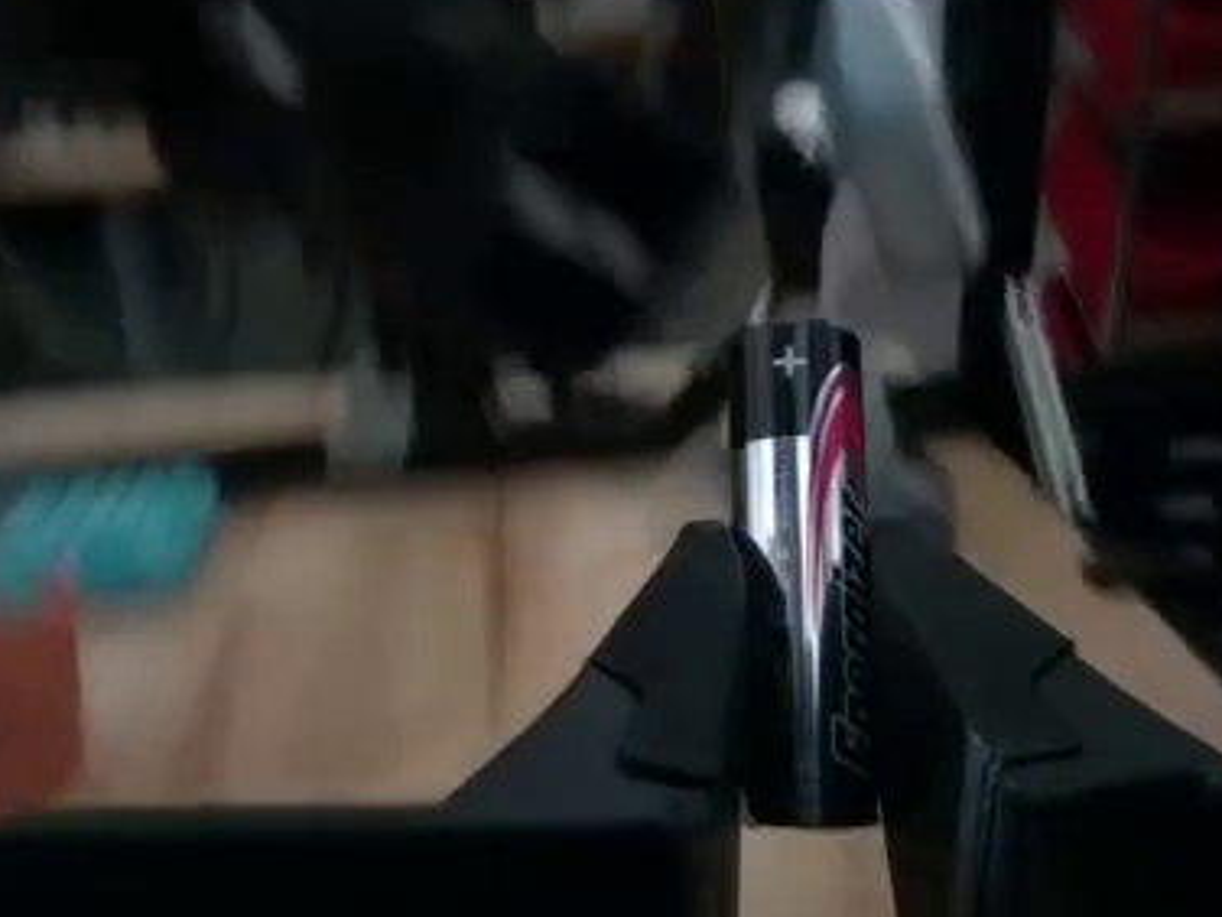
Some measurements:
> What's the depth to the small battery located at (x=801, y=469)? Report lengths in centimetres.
The camera is 10.0 cm from the small battery located at (x=801, y=469).
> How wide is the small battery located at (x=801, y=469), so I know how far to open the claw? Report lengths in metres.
Somewhere near 0.010 m.
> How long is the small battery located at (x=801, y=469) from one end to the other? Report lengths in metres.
Maybe 0.047 m.
